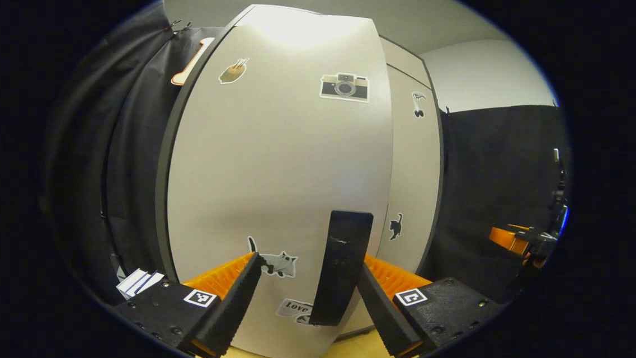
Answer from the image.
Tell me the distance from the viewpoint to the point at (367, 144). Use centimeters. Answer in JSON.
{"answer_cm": 14.4}
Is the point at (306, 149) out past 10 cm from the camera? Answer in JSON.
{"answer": true}
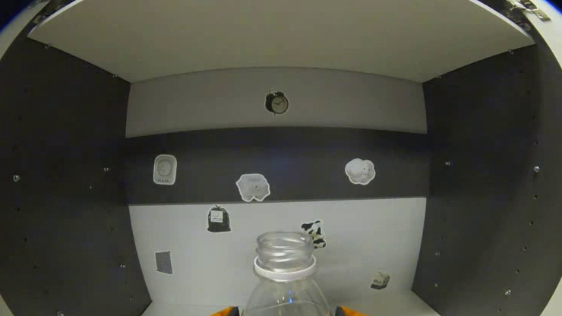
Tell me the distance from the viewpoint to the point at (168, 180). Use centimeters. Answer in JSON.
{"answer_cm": 33.2}
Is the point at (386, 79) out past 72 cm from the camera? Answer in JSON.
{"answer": false}
